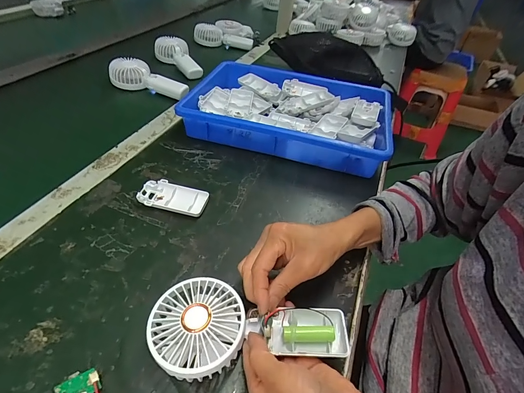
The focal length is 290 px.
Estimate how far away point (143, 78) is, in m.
0.644
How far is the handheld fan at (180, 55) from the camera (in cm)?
78.2
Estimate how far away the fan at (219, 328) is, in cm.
27.6
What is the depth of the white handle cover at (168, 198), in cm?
41.8
